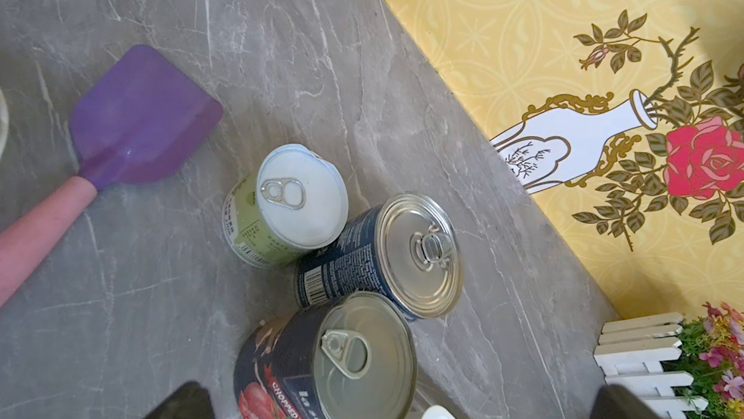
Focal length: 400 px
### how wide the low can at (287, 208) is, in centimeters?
9.6 centimeters

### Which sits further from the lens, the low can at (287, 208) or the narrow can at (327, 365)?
the low can

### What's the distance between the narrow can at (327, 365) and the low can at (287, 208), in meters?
0.109 meters

